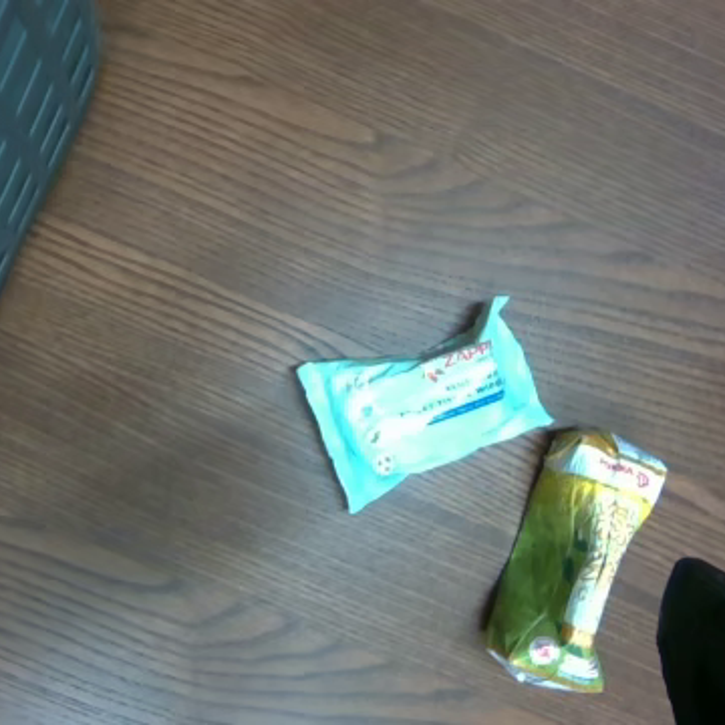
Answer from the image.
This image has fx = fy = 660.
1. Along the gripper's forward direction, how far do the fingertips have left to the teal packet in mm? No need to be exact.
233 millimetres
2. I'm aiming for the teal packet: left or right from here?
right
